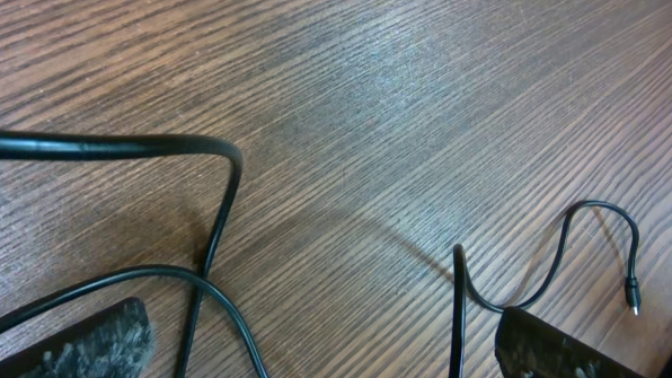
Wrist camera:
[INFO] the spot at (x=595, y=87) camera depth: 22.9cm
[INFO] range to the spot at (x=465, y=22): 17.5cm
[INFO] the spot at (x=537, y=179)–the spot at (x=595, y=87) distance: 7.9cm
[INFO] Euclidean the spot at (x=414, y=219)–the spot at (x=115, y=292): 11.9cm
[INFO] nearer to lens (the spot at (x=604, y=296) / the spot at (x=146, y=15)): The spot at (x=146, y=15)
